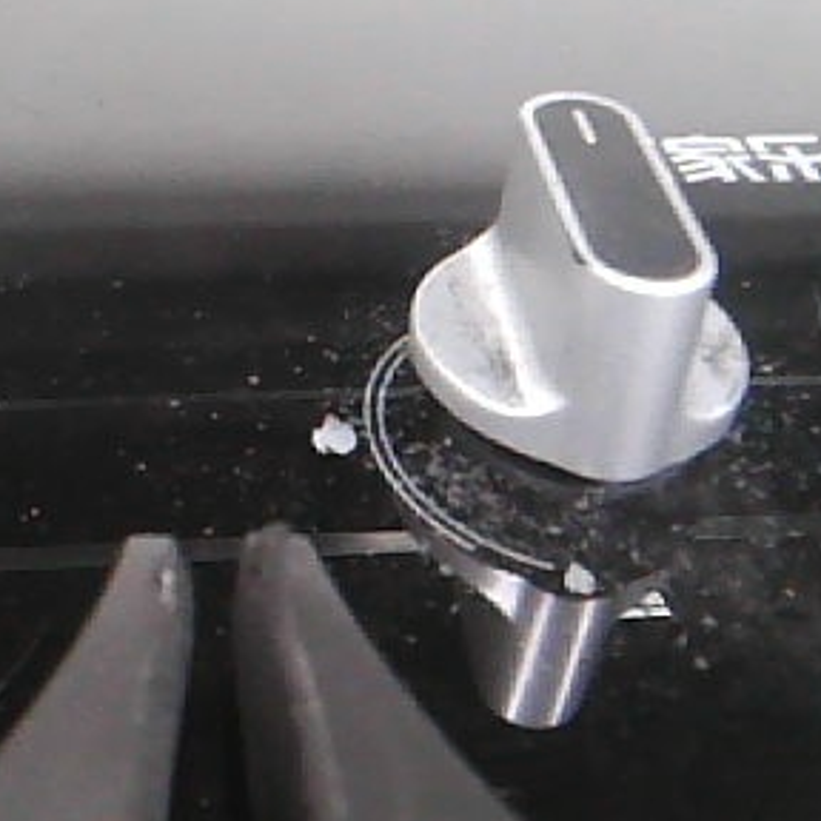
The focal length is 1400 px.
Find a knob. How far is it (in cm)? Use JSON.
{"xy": [585, 329], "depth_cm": 16.8}
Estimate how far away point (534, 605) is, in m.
0.168
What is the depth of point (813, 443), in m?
0.194
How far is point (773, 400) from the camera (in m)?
0.202
